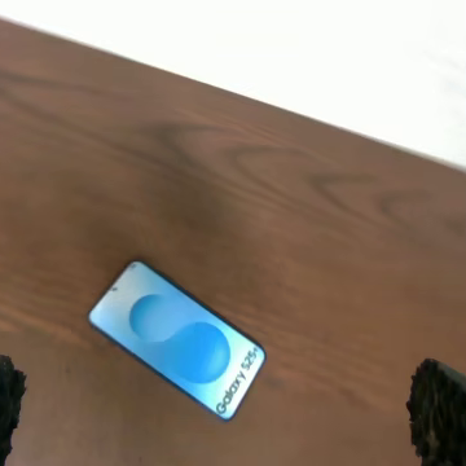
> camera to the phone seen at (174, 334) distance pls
15.2 in
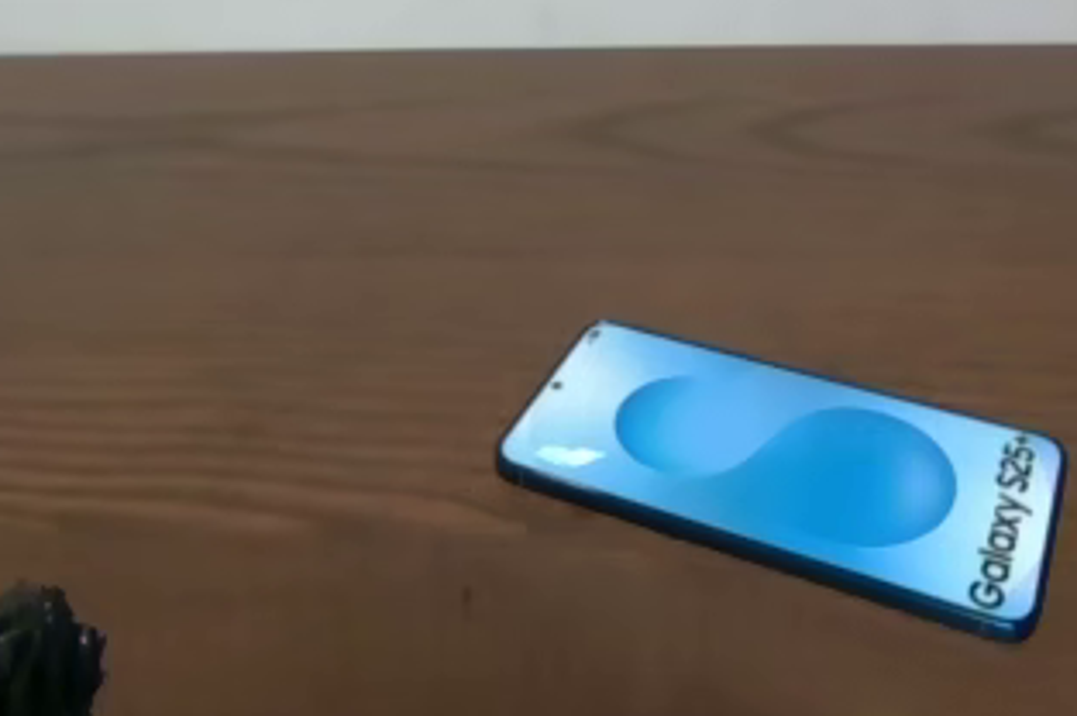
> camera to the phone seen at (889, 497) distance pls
12.4 in
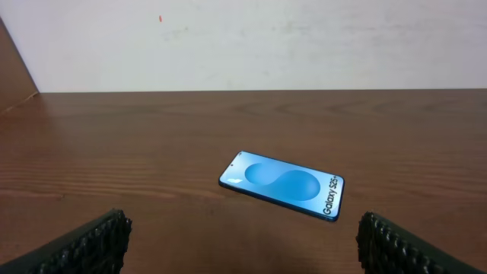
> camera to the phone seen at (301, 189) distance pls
12.5 in
